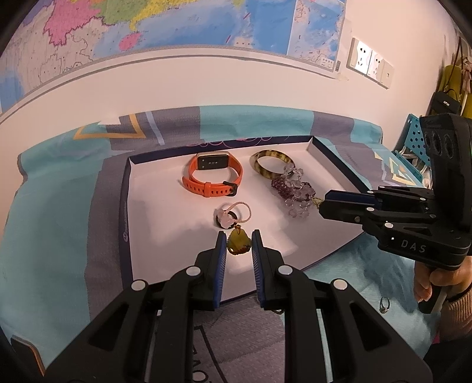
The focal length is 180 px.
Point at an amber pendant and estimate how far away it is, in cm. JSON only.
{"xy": [238, 244], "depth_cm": 12.1}
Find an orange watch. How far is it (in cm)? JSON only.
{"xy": [214, 160], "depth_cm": 22.9}
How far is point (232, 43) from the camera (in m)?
0.231
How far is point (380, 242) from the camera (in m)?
0.098
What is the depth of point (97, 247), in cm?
13.8
